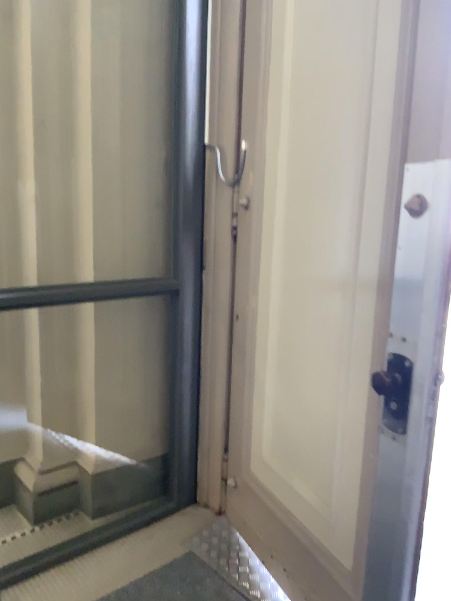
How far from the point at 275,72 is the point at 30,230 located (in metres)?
1.24

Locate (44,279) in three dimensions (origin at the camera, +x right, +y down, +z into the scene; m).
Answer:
(-0.83, -0.09, 2.32)

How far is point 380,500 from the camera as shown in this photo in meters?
1.46

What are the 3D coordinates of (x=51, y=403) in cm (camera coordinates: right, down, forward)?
(-85, 51, 248)

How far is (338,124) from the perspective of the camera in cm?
158

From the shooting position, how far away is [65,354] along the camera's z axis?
2.45 meters

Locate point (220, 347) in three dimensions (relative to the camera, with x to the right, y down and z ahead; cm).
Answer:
(-3, 23, 239)

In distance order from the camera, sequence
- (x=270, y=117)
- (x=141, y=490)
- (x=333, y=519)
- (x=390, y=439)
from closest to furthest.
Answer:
1. (x=390, y=439)
2. (x=333, y=519)
3. (x=270, y=117)
4. (x=141, y=490)

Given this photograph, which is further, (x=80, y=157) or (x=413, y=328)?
(x=80, y=157)

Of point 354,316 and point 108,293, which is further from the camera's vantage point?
point 108,293

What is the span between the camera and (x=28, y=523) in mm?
2393

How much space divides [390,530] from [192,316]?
1.26 metres

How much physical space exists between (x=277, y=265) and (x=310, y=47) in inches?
30.1

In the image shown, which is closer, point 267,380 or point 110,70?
point 267,380

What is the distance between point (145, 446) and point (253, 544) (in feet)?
2.46

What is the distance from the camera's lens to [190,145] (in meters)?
2.23

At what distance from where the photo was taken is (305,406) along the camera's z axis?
6.00 ft

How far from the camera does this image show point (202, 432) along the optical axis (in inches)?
100

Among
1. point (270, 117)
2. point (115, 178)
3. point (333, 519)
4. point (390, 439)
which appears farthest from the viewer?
point (115, 178)

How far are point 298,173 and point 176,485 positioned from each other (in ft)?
5.40

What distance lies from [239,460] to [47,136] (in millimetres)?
1679

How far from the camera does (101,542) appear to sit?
224 cm

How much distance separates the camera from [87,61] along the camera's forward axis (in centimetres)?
216
